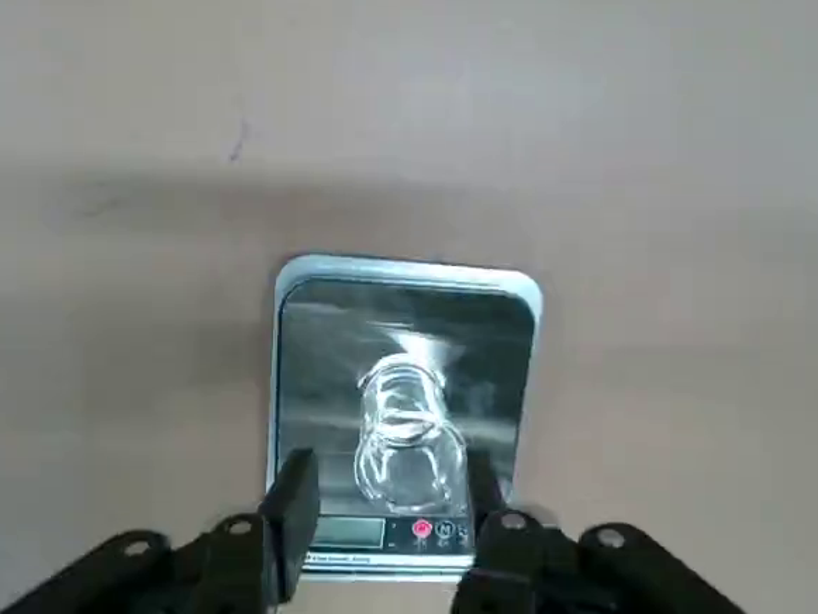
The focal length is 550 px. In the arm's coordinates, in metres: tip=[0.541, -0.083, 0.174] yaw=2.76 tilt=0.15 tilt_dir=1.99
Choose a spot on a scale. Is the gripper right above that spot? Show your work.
Scale: pixel (461, 324)
Where the gripper would land: (380, 326)
Gap right in the image ≈ 0.042 m
Gap up in the image ≈ 0.000 m
Image right, in the arm's axes = (cos(yaw), sin(yaw)) = (cos(2.76), sin(2.76)) = (-0.928, 0.372)
Image up, in the arm's axes = (-sin(yaw), cos(yaw)) = (-0.372, -0.928)
Move = gap right × image right + gap up × image up = 0.042 × (-0.928, 0.372) + 0.000 × (-0.372, -0.928) = (-0.039, 0.016) m
Goal = tip + move = (0.541, -0.083) + (-0.039, 0.016) = (0.502, -0.067) m
Length of the move = √((-0.039)² + 0.016²) = 0.042 m
Lined up (within 0.02 m)? 0.042 ≥ 0.02, so no
